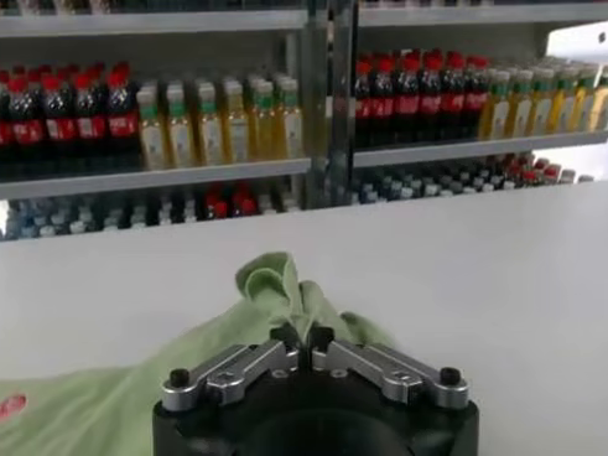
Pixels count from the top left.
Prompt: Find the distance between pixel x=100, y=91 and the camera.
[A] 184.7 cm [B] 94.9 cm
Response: [B]

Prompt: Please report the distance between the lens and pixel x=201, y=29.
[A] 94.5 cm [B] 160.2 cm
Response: [A]

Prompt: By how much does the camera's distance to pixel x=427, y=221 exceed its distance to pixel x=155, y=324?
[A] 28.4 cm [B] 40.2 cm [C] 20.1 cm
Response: [C]

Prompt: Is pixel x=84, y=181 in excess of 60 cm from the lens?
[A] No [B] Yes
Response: [B]

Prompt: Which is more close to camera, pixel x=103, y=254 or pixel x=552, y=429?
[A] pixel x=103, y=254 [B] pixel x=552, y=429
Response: [B]

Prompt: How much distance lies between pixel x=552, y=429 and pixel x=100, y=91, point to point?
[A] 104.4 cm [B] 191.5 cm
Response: [A]

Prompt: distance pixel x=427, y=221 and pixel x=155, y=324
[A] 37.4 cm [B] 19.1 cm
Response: [A]

